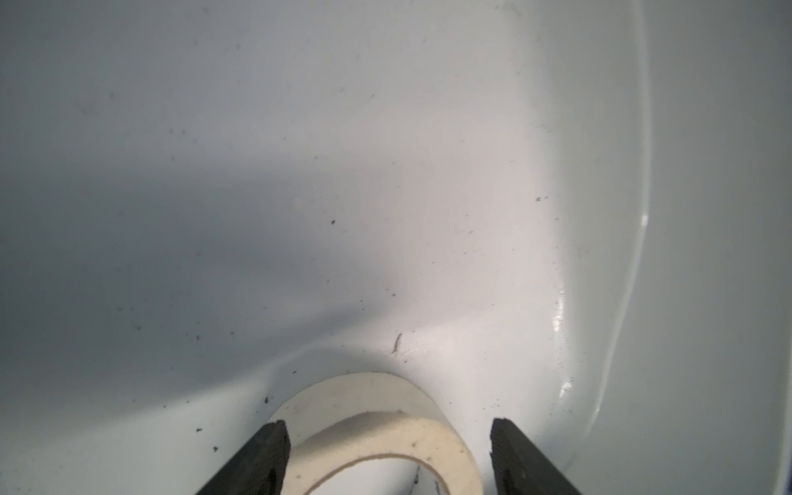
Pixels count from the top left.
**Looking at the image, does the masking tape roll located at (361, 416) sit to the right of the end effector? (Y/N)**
N

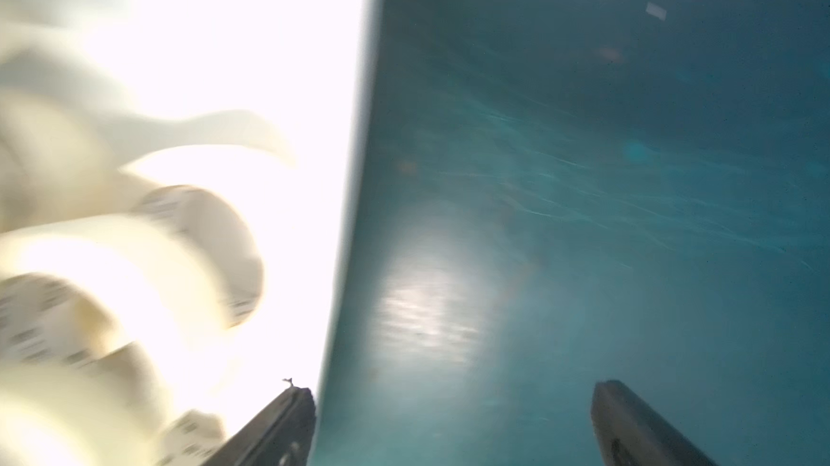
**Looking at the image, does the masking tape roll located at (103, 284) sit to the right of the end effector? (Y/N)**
N

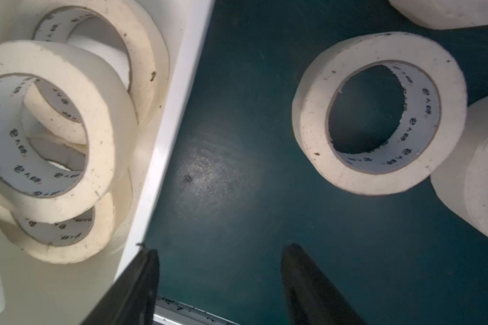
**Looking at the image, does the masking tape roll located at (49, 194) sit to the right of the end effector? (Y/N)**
N

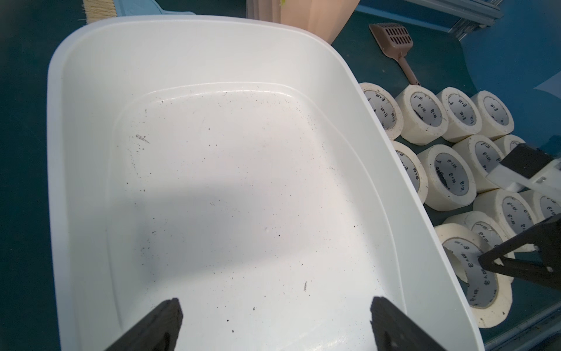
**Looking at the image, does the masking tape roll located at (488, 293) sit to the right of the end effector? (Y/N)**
Y

